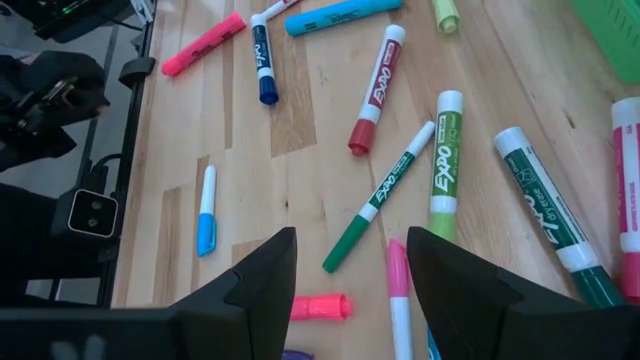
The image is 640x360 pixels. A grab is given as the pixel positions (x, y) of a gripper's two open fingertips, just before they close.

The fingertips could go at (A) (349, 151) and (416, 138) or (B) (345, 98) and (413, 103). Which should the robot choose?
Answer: B

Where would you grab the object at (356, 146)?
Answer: [[360, 90], [401, 93]]

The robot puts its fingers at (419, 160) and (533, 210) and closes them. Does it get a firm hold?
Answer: No

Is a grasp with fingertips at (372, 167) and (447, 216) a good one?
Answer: No

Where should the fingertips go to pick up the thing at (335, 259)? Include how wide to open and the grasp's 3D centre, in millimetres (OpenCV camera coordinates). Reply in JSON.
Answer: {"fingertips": [[380, 165], [478, 218]], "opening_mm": 78, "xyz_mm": [73, 5, 230]}

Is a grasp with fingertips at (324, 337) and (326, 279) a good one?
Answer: Yes

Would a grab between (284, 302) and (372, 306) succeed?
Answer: Yes

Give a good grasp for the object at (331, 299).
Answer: [[325, 279], [325, 338]]

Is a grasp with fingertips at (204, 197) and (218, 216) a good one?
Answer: No

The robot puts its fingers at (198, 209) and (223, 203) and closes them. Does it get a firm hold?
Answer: Yes

